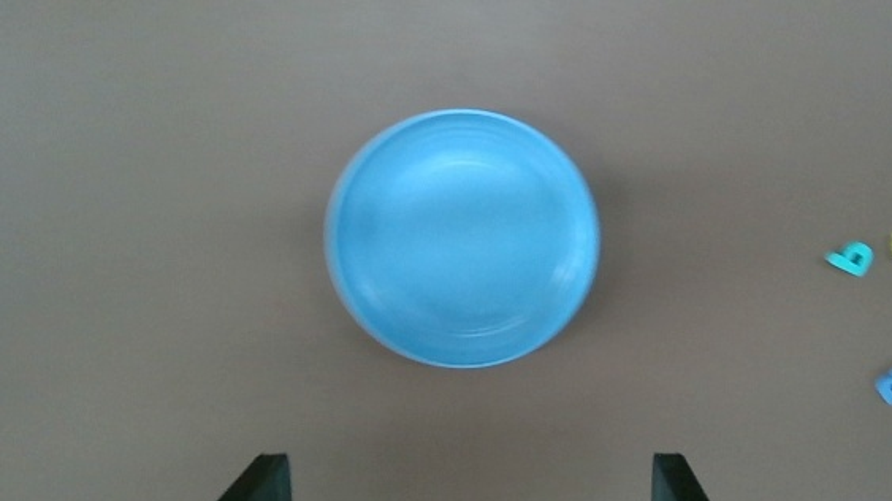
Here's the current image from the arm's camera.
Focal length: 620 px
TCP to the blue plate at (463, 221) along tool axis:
31.0cm.
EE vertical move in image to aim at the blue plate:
Up.
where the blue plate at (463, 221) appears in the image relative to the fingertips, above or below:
Above.
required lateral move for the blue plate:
Left.
